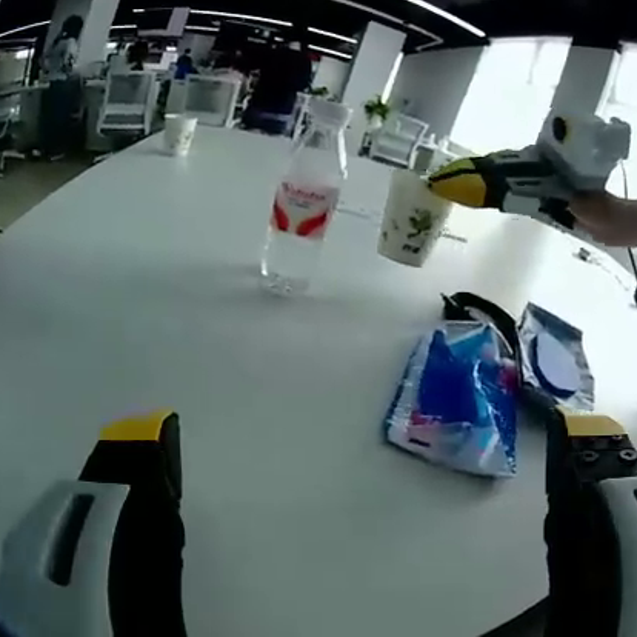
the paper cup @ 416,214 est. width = 2.2 in.
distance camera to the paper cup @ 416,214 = 11.2 in.
